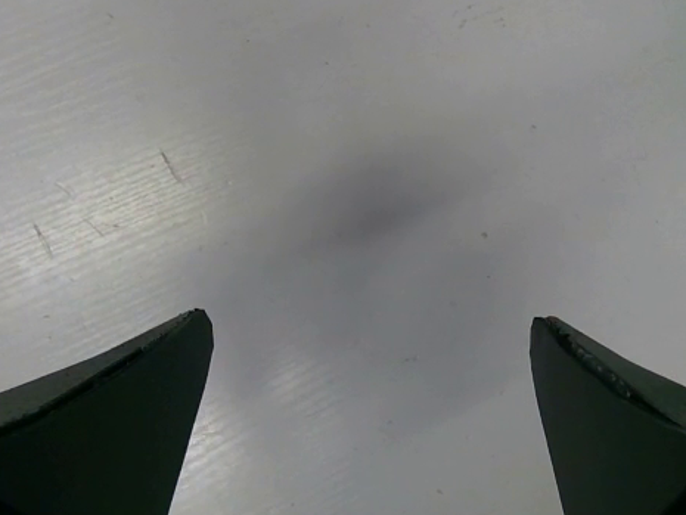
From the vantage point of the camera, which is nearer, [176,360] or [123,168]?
[176,360]

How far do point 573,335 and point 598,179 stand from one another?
22.2 centimetres

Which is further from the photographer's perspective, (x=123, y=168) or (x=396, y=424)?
(x=396, y=424)

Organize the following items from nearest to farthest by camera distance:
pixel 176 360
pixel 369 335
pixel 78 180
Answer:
pixel 176 360
pixel 78 180
pixel 369 335

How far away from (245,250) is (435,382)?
0.400ft

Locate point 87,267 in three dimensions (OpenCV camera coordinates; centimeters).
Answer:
(-11.6, 0.5, 27.3)

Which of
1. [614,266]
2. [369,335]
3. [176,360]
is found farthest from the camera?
[614,266]

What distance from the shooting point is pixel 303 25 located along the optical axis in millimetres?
280

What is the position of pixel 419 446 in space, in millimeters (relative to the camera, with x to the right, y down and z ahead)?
(42, 102, 309)

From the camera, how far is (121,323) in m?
0.28

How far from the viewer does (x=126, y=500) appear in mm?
109

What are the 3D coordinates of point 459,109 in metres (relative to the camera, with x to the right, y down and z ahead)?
(0.061, -0.077, 0.297)

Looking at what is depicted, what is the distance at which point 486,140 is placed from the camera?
30.1 centimetres

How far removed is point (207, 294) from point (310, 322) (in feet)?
0.17

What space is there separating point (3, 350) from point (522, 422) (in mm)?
263

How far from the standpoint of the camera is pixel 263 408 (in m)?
0.29

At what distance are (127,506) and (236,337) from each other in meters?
0.18

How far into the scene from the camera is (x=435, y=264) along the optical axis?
0.30 metres

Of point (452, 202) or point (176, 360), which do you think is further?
point (452, 202)

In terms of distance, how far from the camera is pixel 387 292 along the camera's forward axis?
298 millimetres

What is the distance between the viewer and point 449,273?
0.30 metres

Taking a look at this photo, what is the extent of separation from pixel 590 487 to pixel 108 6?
27.0cm

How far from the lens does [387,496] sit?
0.31 metres
